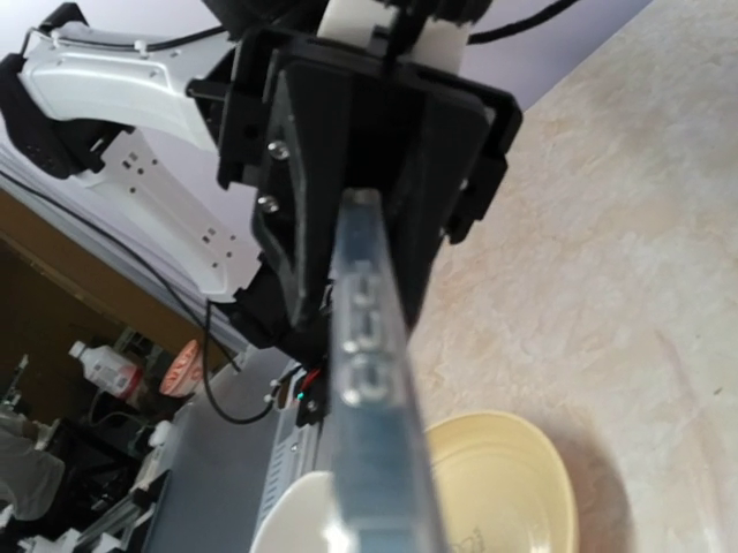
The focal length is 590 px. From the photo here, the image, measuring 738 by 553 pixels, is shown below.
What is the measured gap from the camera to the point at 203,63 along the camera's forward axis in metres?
0.331

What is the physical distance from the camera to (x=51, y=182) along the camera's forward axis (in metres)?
0.814

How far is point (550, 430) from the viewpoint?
1.145 feet

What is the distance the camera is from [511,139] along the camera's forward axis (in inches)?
8.13

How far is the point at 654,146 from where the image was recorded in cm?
43.2

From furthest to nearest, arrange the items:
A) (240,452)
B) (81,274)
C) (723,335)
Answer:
(81,274) > (240,452) > (723,335)

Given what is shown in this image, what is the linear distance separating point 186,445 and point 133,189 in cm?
53.0

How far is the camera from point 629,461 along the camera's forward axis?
28.9cm

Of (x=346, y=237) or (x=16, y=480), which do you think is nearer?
(x=346, y=237)

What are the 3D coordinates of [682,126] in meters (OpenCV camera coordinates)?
(0.249, -0.118, 0.418)

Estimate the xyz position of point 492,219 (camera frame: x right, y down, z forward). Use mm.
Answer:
(128, -57, 574)

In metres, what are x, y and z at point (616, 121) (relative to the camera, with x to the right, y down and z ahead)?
(0.229, -0.141, 0.498)

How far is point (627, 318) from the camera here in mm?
353

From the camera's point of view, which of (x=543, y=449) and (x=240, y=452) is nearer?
(x=543, y=449)

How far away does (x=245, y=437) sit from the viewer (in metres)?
0.726

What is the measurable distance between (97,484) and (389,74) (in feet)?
12.124

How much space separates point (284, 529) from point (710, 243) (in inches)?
11.92

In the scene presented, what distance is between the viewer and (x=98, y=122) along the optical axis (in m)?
0.463

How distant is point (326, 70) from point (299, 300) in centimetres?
7.1

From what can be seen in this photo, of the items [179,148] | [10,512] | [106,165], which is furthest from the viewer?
[10,512]

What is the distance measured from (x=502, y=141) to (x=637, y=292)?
208mm

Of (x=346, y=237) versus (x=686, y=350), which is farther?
(x=686, y=350)

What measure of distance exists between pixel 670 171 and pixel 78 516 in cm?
337.2
